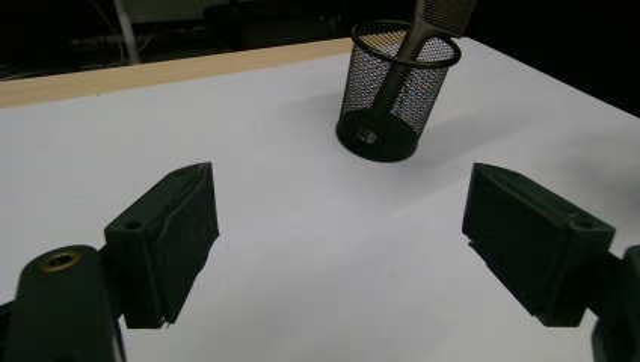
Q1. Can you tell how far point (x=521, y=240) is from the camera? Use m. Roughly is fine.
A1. The range from the camera to point (x=521, y=240) is 0.08 metres.

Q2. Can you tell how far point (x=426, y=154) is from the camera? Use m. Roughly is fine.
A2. The range from the camera to point (x=426, y=154) is 0.32 metres.

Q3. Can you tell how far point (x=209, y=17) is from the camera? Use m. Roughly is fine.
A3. The range from the camera to point (x=209, y=17) is 1.15 metres.

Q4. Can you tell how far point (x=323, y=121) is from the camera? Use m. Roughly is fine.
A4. The range from the camera to point (x=323, y=121) is 0.34 metres.

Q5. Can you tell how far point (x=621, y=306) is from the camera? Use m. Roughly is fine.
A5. The range from the camera to point (x=621, y=306) is 0.06 metres.

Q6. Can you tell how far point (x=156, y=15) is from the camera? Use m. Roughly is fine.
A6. The range from the camera to point (x=156, y=15) is 1.45 metres.

